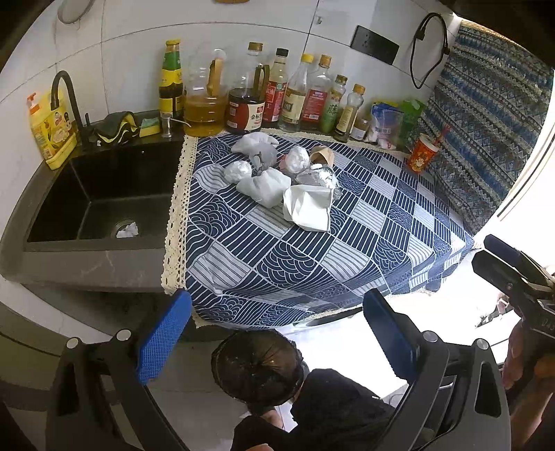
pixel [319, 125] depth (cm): 62.8
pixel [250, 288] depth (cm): 32.0
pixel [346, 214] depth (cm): 42.8
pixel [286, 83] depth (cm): 48.8
